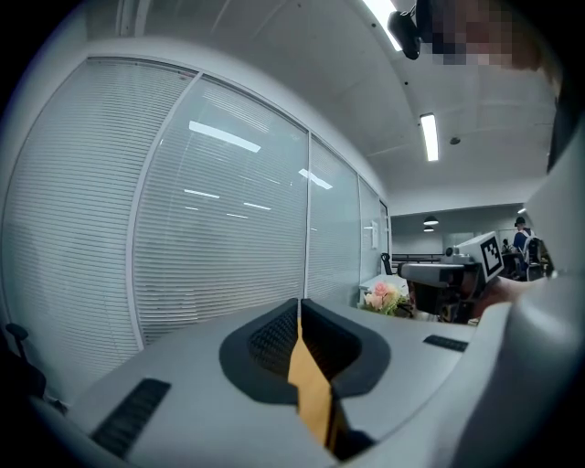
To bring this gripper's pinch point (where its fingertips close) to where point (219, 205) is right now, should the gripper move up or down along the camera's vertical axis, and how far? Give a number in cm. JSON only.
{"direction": "up", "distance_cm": 20.5}

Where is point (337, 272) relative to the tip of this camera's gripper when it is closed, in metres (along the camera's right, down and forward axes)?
(0.452, 0.368, 1.271)

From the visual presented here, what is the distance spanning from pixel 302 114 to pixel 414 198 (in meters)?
3.402

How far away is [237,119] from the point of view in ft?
2.454

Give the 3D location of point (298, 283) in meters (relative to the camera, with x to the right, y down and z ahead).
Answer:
(0.035, 0.394, 1.025)

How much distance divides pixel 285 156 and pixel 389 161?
3.553m

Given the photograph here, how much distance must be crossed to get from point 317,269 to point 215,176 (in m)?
1.025

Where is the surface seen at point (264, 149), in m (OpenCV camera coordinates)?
(-0.209, -0.597, 0.887)

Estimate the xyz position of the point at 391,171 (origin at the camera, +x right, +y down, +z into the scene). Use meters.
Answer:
(2.736, -1.724, 3.206)

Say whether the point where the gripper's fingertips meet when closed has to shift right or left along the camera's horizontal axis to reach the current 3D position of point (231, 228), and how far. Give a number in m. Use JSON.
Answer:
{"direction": "left", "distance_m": 0.356}

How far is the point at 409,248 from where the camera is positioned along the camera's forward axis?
310.9 centimetres

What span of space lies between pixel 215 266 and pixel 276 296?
0.456 meters

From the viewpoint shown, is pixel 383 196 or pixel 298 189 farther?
pixel 383 196

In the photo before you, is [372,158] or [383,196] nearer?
[372,158]

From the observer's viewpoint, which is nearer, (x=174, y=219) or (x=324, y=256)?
(x=174, y=219)

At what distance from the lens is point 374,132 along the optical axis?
87.93 inches

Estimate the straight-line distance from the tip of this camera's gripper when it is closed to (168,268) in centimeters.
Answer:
73.4

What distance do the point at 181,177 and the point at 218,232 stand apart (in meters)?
0.347

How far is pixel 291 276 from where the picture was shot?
3.228ft

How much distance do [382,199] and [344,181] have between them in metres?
1.926

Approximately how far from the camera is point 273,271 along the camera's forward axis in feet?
2.925

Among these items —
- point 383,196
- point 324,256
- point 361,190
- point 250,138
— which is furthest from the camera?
point 383,196

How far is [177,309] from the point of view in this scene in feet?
1.687

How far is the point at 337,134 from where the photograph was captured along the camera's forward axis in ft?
5.398

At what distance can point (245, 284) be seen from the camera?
761 millimetres

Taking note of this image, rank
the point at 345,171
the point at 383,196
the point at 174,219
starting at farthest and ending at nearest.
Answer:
the point at 383,196
the point at 345,171
the point at 174,219

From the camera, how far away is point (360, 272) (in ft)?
5.787
